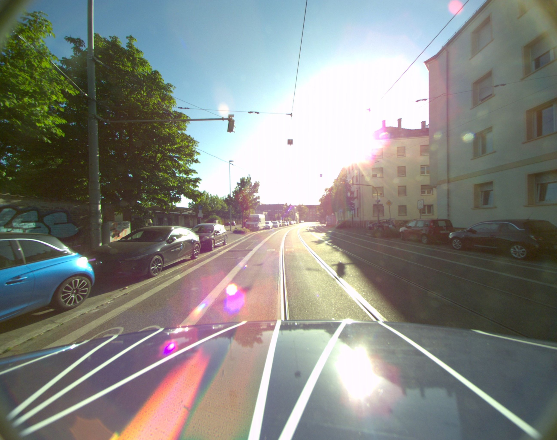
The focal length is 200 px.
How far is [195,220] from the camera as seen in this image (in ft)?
194

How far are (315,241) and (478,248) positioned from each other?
847 cm

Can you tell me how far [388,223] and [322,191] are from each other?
25473 mm

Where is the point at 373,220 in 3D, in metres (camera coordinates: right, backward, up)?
(15.42, -32.19, 0.28)

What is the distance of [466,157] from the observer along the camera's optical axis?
12663 mm

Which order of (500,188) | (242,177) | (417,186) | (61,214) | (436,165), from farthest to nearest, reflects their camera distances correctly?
1. (417,186)
2. (242,177)
3. (436,165)
4. (500,188)
5. (61,214)

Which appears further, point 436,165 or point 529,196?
point 436,165

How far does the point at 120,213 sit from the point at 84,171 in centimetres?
309

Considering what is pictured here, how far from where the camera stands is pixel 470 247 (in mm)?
8773

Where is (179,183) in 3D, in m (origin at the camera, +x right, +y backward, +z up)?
(-6.44, -12.61, 2.50)

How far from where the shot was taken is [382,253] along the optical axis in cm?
911

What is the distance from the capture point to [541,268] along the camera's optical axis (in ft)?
20.9

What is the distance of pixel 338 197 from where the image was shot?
3312 cm

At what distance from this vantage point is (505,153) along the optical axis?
412 inches

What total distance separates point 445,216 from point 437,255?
8.19m

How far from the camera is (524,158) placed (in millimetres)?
9685

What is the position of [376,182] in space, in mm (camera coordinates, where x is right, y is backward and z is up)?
(15927, -32037, 6504)

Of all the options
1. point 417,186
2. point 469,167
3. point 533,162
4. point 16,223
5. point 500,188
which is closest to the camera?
point 16,223

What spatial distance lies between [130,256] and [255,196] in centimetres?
1946

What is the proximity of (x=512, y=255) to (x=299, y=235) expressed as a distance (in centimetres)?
1529

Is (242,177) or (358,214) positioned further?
(358,214)

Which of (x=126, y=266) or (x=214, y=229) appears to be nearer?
(x=126, y=266)

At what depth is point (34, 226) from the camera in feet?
19.9
